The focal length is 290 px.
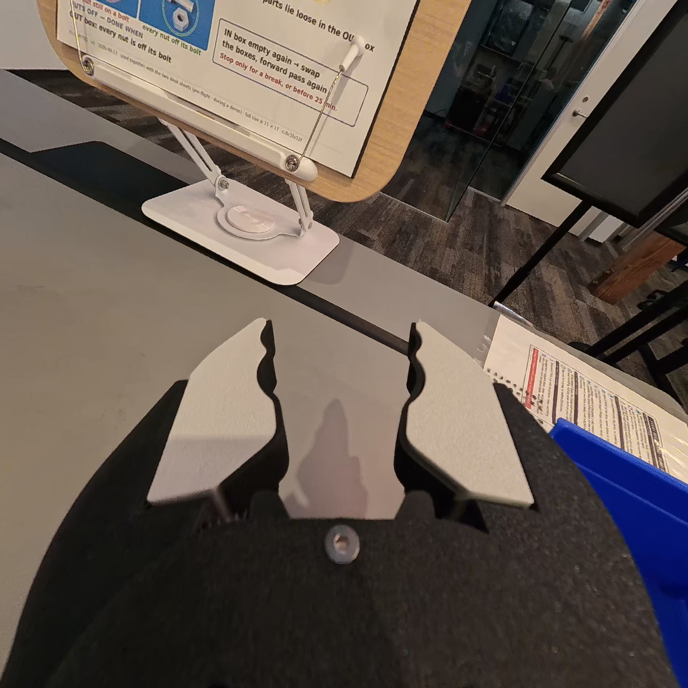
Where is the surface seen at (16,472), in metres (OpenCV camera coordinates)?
(-0.201, 0.079, 0.177)

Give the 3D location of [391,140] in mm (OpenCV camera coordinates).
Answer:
(38, -160, 228)

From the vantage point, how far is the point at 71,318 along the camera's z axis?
24.8cm

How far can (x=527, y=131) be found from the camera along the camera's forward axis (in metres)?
3.54

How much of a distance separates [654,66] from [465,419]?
2.878 feet

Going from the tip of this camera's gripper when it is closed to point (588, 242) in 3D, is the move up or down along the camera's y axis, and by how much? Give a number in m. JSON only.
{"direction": "up", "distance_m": 1.123}

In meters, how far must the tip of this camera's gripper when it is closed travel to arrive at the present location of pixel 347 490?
0.15

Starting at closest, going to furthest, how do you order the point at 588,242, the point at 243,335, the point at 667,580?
the point at 243,335 → the point at 667,580 → the point at 588,242

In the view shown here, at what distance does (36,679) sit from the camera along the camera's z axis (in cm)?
3.8

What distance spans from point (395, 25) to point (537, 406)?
1.233 ft

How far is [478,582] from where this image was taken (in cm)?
4.5

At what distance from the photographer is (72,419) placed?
0.663ft

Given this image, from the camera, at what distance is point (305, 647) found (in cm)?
3.8

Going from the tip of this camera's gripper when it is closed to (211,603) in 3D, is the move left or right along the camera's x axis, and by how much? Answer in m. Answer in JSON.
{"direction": "left", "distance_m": 0.019}

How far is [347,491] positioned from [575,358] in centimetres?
39.7

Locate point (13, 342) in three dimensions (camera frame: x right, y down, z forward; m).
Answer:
(-0.255, -0.001, 0.223)

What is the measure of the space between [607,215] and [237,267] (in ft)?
13.49

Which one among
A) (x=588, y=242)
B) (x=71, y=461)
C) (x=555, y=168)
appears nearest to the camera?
(x=71, y=461)

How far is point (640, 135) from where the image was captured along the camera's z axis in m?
0.59

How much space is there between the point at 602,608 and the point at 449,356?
67 mm

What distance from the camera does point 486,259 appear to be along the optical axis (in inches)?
88.75

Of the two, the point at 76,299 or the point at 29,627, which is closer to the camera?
the point at 29,627

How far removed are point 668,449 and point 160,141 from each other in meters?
2.87

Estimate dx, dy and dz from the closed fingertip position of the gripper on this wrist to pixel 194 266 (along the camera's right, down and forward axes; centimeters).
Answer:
(-16.8, -7.7, 18.3)

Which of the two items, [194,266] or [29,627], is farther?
[194,266]

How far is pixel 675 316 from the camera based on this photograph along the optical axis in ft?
4.24

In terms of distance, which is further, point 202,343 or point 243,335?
point 202,343
